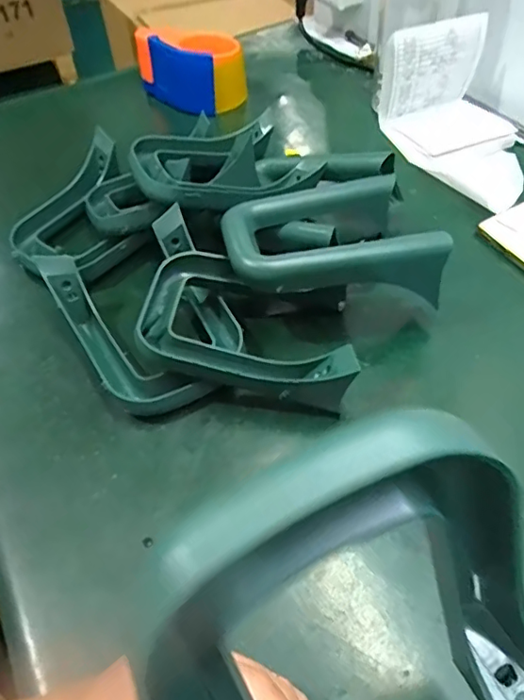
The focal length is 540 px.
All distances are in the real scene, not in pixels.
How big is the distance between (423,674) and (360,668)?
3.3cm

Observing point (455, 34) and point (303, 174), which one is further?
point (455, 34)

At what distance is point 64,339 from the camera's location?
460 millimetres

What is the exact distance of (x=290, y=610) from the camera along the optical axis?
310 millimetres

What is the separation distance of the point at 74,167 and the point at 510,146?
46.9 centimetres

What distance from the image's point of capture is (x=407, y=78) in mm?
585

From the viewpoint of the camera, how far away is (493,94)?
0.628 metres

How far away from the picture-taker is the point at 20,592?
0.331 metres

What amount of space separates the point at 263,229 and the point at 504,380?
0.226 m

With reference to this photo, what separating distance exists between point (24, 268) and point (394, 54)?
437mm

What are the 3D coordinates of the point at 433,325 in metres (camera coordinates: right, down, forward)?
(0.141, -0.021, 0.446)

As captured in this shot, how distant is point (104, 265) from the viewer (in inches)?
19.59

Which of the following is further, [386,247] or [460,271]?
[460,271]

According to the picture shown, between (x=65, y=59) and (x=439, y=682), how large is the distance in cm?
269.2

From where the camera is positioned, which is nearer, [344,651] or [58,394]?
[344,651]

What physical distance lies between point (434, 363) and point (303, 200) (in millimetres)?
173

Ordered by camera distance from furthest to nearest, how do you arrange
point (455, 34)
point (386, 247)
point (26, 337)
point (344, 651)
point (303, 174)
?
point (455, 34) → point (303, 174) → point (26, 337) → point (386, 247) → point (344, 651)

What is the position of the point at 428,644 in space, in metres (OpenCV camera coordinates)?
(0.091, 0.161, 0.296)

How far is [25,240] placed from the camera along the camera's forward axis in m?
0.518

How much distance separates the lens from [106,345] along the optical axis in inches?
17.25

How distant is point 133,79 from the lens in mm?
761

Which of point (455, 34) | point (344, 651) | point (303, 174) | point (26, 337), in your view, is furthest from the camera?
point (455, 34)

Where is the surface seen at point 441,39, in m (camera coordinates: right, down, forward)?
(0.187, -0.323, 0.563)
